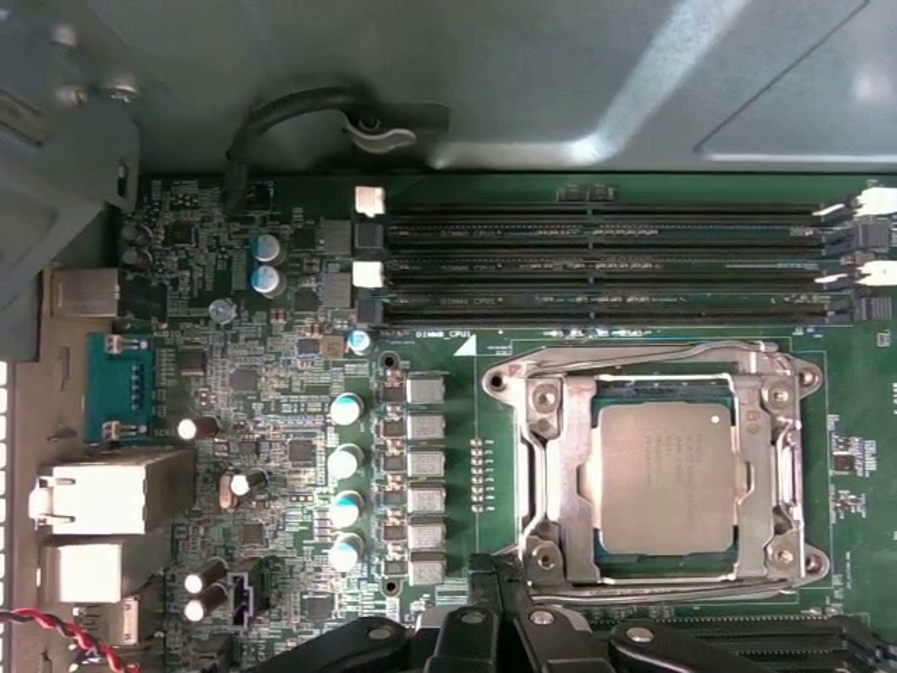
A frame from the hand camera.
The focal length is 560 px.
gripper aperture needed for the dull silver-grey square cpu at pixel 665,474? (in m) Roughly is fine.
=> I'd estimate 0.04m.
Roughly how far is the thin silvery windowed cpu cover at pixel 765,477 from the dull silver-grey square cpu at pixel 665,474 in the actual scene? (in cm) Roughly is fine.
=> Somewhere around 3cm.
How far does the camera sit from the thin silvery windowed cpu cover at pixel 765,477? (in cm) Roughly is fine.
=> Approximately 16cm.
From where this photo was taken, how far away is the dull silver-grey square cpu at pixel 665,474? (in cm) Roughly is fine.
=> Somewhere near 16cm.
